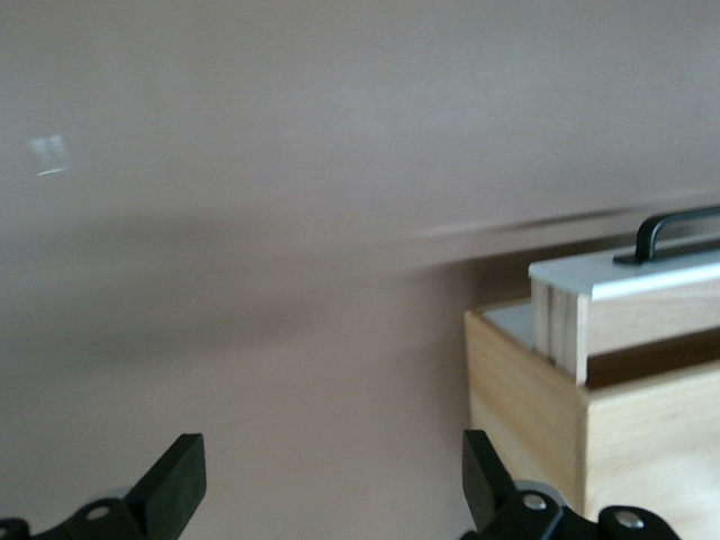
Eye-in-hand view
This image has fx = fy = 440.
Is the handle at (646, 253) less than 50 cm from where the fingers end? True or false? True.
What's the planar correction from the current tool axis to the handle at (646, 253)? Right by 23.2 cm; up by 6.3 cm.
